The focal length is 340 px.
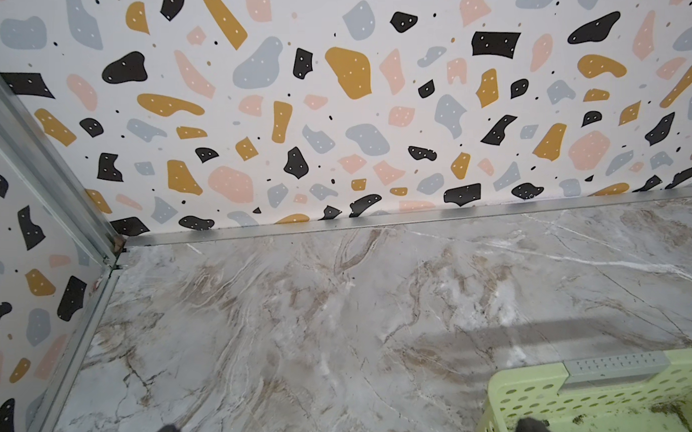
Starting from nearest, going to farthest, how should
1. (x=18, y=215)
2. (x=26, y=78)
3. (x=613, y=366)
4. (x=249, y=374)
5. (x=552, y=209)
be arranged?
(x=613, y=366) → (x=249, y=374) → (x=26, y=78) → (x=18, y=215) → (x=552, y=209)

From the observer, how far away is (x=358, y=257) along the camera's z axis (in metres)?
0.436

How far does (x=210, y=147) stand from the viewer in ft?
1.397

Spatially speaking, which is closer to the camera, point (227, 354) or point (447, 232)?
point (227, 354)

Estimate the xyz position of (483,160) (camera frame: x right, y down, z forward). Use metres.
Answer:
(0.191, -0.070, 0.473)

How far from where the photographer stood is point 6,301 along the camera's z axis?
1.158 ft

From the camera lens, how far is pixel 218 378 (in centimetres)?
33.3

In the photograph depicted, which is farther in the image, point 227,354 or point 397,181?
point 397,181

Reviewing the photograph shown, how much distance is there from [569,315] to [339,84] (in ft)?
1.157

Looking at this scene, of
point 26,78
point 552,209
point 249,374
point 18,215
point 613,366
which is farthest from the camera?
point 552,209

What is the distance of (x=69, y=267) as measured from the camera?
0.438 meters

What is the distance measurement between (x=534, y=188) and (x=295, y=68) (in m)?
0.380

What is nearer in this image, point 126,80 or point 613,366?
point 613,366

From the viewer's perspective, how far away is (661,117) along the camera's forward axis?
0.452 metres

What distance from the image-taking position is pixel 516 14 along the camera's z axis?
363mm

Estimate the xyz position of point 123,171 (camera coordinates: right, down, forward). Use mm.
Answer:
(-282, -51, 435)

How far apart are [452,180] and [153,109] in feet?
1.280

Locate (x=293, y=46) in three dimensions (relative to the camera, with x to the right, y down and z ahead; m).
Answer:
(-0.055, -0.162, 0.364)

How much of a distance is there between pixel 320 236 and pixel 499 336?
0.819 feet

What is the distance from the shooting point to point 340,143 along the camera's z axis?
43.7 cm

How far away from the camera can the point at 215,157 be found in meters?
0.434

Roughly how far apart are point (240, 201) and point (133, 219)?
0.514ft

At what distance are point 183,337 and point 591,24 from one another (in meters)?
0.545
